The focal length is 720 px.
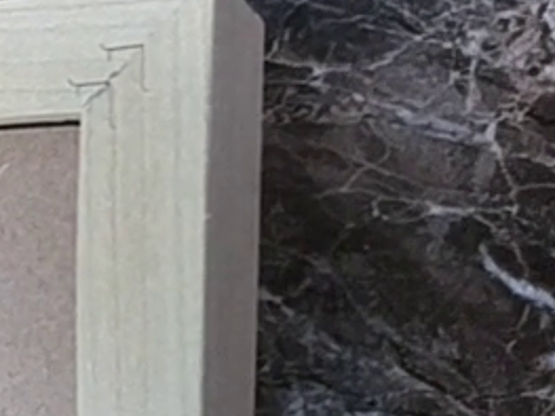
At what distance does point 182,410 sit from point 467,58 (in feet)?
0.214

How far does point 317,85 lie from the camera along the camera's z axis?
111 mm

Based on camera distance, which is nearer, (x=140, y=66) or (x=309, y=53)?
(x=140, y=66)

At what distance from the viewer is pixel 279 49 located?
0.113m

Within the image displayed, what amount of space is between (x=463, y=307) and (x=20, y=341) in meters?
0.068

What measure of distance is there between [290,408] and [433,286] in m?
0.029

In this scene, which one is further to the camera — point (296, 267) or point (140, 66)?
point (296, 267)

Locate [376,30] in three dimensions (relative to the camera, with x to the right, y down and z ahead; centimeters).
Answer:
(1.5, -2.7, 10.9)

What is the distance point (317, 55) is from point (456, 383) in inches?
2.13

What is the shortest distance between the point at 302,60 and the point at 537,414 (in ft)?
0.213

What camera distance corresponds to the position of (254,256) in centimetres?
10.4

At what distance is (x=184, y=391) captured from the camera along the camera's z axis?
0.285 ft

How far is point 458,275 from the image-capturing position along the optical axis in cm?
10.5

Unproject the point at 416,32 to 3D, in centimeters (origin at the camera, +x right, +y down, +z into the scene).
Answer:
(2.1, -2.7, 10.7)

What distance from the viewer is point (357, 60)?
10.9 centimetres

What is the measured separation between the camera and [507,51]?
0.341ft

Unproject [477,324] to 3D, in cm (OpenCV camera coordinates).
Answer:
(3.0, 1.7, 10.4)

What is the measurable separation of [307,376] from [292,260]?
0.71 inches

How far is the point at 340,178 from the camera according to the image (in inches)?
4.31

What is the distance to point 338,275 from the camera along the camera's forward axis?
0.357 ft
